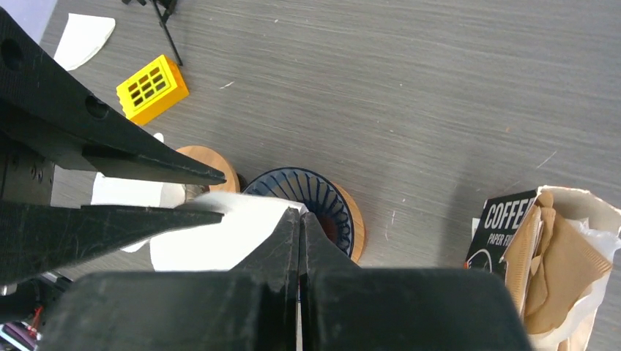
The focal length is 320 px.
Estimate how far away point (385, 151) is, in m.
0.411
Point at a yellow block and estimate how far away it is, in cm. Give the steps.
Location: (154, 89)
Opposite edges: (138, 72), (164, 110)
Apparent size = sqrt((164 - 138)^2 + (110 - 72)^2) = 46 px
Physical size: about 6.9 cm
Distance from the camera = focal length * physical size / apparent size = 320 * 6.9 / 46 = 48.0 cm
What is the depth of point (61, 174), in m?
0.543
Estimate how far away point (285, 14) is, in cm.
47.9
